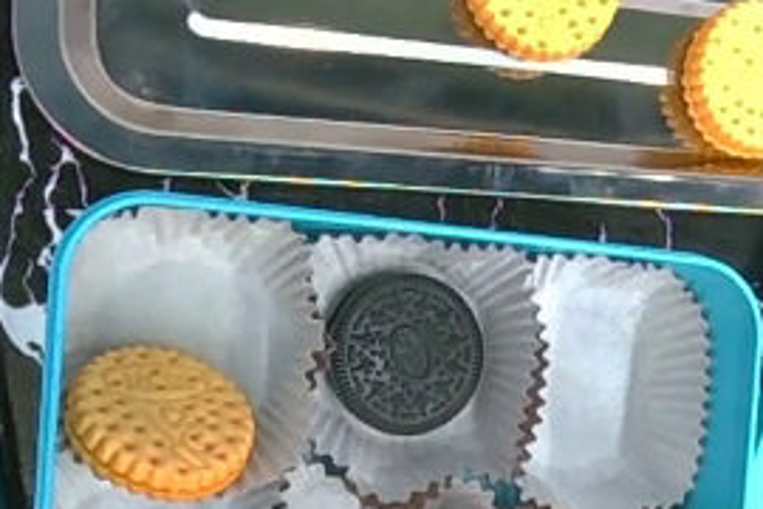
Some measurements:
- To shove the orange cookie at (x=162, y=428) toward the middle of the image, which side of it do you press on, right or left?
- left
- If this photo were flipped top to bottom, which half would the orange cookie appear in, right or left?
- left
